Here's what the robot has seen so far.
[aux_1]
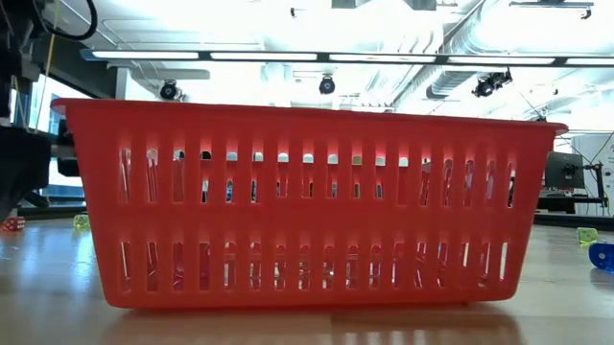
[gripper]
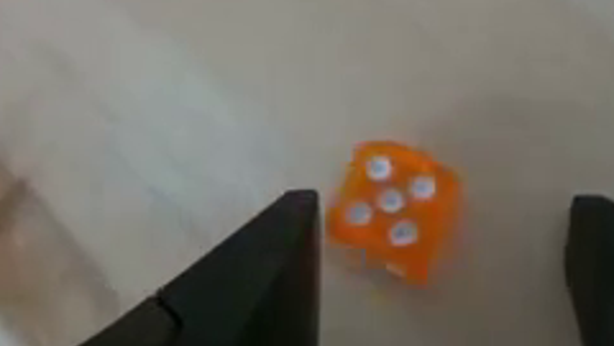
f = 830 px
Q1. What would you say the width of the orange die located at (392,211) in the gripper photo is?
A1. Approximately 0.7in

